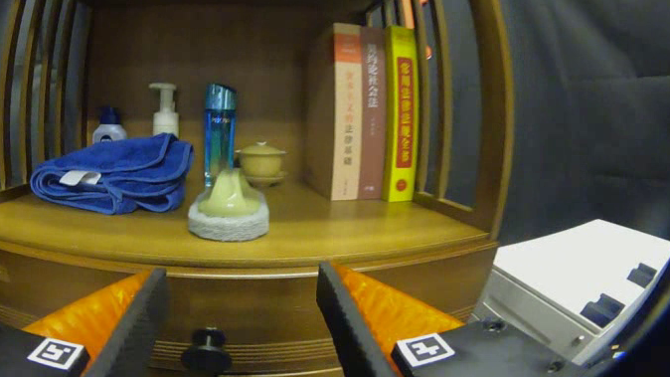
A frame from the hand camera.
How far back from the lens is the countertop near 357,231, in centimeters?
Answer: 35 centimetres
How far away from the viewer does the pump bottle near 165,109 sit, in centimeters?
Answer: 49 centimetres
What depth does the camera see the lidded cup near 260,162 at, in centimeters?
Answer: 52 centimetres
